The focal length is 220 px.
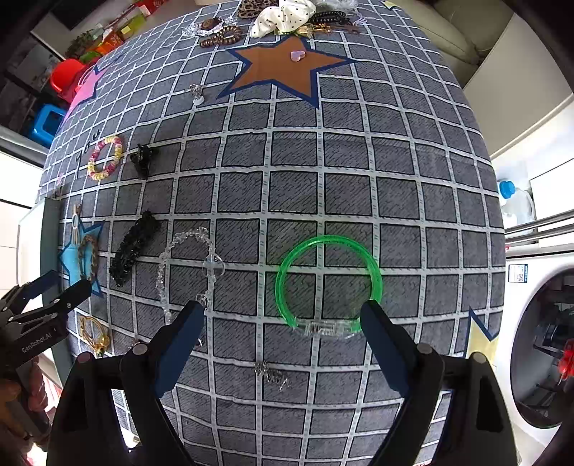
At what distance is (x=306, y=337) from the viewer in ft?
0.507

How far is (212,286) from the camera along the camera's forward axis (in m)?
0.165

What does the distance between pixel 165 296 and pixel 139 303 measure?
3.4cm

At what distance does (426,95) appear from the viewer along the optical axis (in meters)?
0.163

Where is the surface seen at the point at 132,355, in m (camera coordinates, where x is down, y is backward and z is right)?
(0.042, -0.061, -0.056)

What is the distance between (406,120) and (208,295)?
239 millimetres

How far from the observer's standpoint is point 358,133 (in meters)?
0.166

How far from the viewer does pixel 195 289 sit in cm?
16.7

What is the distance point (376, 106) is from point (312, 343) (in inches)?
8.54

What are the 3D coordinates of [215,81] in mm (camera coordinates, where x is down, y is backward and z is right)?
(-182, -189, -73)

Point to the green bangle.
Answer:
(328, 283)

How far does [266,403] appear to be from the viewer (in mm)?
152

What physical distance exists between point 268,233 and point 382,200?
9.3 centimetres

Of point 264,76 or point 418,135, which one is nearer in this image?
point 418,135

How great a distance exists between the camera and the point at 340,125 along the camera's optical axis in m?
0.167

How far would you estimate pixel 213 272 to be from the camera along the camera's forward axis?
0.544 feet

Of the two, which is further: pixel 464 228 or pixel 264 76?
pixel 264 76
